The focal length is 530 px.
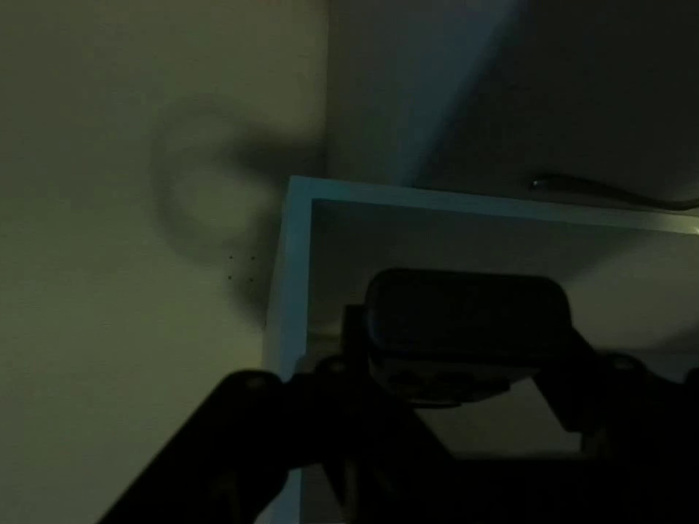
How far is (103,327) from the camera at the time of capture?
0.631 meters

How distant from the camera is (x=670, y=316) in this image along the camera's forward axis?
571 millimetres

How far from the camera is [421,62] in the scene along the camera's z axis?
0.290m

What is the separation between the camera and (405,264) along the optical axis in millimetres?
413

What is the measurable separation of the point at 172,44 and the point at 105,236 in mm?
252

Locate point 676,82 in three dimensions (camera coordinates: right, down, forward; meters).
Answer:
(0.137, -0.075, 0.223)

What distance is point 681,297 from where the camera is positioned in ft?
1.631

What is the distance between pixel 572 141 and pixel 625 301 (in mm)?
307

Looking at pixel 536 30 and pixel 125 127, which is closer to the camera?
pixel 536 30

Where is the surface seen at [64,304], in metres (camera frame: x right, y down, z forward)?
(-0.333, 0.050, 0.627)

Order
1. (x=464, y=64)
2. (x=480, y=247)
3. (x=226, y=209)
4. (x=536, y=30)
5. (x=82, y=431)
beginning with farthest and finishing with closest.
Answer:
1. (x=226, y=209)
2. (x=82, y=431)
3. (x=480, y=247)
4. (x=464, y=64)
5. (x=536, y=30)

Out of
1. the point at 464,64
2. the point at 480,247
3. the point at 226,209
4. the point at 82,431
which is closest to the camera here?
the point at 464,64

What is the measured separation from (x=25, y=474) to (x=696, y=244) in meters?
0.666

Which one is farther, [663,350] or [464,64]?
[663,350]

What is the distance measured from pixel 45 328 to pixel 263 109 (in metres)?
0.369

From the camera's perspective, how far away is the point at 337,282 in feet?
1.503

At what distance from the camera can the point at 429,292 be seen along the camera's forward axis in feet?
0.432

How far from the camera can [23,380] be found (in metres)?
0.598

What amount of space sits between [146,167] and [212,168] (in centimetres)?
7.8

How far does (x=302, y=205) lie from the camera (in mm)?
306

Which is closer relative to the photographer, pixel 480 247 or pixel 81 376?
pixel 480 247

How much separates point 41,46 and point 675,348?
89.2 centimetres

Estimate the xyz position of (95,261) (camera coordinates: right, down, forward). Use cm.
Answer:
(-30.3, -0.1, 64.1)
